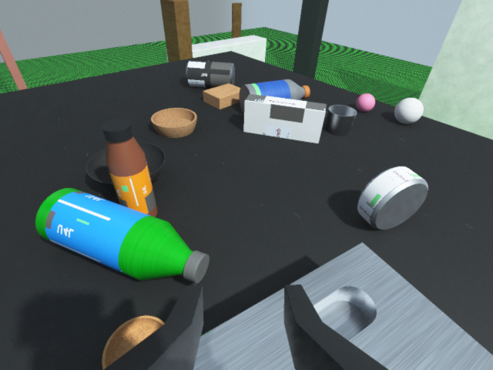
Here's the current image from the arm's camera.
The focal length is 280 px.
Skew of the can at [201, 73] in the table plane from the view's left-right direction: 6°
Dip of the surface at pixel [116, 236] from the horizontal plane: 31°
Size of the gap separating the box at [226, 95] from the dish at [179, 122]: 9 cm
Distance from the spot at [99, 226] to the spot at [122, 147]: 9 cm
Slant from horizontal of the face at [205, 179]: 0°
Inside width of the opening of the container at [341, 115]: 5 cm
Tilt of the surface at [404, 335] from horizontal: 0°
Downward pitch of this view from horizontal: 39°
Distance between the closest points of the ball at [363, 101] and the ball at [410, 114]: 5 cm
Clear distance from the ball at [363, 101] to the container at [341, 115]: 9 cm
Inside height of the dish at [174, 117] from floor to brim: 2 cm
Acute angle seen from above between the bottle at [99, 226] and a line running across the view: 22°
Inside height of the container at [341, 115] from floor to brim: 4 cm
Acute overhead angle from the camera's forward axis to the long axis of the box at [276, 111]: 77°
